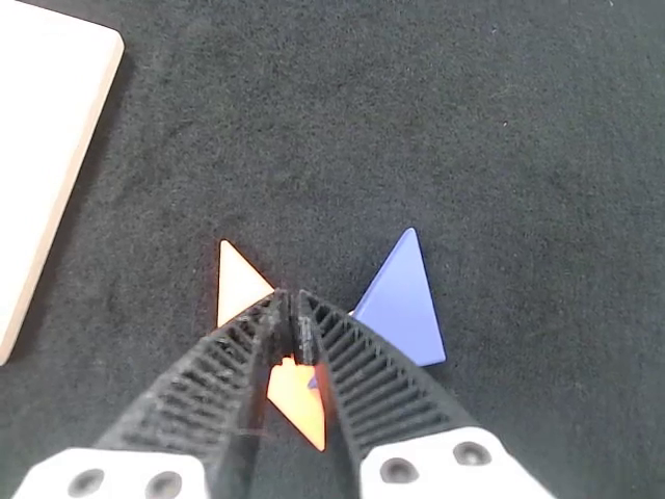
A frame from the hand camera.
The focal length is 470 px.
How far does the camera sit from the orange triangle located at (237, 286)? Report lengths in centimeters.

16.3 cm.

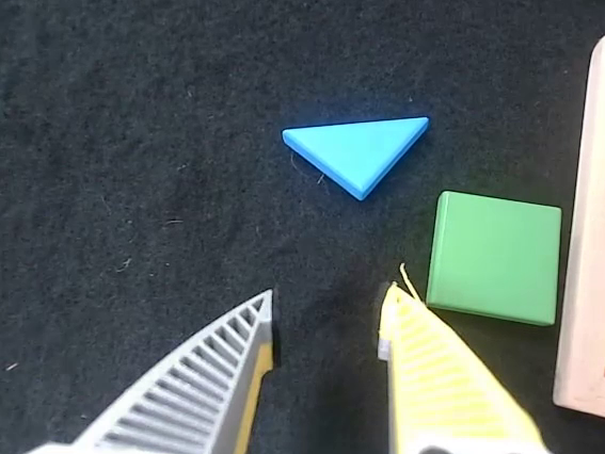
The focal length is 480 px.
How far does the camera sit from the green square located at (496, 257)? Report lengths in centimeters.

14.1 cm.

